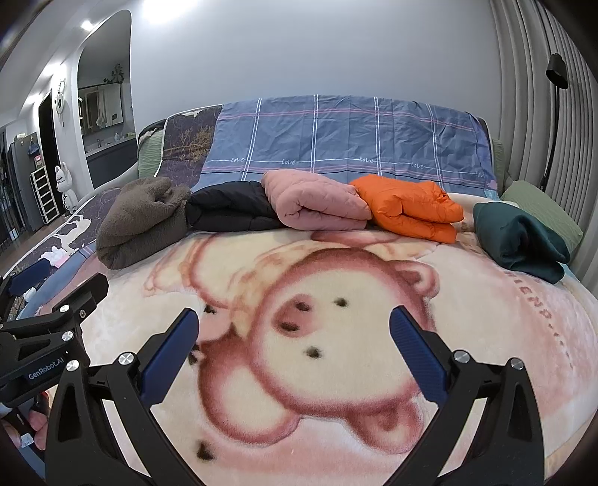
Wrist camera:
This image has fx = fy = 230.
Is the surface at (330, 146) less than 200 centimeters away from where the picture was taken?
A) No B) Yes
B) Yes

Give the depth of the surface at (227, 97) relative to the camera.
A) 116.1 centimeters B) 62.8 centimeters C) 214.7 centimeters D) 33.9 centimeters
A) 116.1 centimeters

Please tell me the depth of the surface at (381, 162) as seen from the camera.
A) 95.1 centimeters B) 180.3 centimeters
A) 95.1 centimeters

